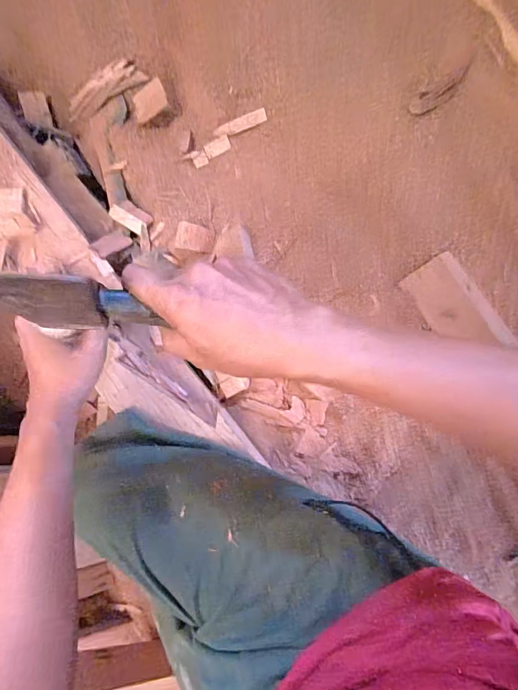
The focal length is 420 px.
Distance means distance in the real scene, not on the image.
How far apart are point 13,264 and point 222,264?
479 millimetres

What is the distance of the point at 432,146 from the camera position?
0.59 metres

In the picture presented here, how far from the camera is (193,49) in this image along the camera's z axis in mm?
760

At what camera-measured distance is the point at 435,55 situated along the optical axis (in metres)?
0.65

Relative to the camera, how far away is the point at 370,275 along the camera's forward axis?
0.60 m

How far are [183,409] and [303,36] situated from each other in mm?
584

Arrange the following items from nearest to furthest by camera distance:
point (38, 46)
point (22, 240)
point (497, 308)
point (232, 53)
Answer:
point (497, 308) → point (22, 240) → point (232, 53) → point (38, 46)

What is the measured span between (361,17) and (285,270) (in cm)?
40.3

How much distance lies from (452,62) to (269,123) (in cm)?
29.3

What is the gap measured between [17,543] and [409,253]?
1.812ft

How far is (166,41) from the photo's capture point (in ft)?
2.55

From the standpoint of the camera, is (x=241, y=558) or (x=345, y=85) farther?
(x=345, y=85)

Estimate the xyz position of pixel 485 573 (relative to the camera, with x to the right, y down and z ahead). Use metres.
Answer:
(0.310, 0.312, 0.578)

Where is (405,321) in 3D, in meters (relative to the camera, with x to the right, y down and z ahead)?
(0.204, -0.033, 0.592)

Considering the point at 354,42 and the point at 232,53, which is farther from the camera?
the point at 232,53

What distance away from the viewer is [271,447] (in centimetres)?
59.7

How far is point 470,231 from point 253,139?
1.197 feet

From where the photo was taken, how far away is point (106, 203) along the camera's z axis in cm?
72.8

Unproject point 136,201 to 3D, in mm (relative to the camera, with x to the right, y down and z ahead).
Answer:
(-207, -242, 715)

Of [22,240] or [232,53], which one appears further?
[232,53]

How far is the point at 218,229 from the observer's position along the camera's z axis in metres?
0.66

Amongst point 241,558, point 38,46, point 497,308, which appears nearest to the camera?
point 241,558

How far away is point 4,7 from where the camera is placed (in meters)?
0.87
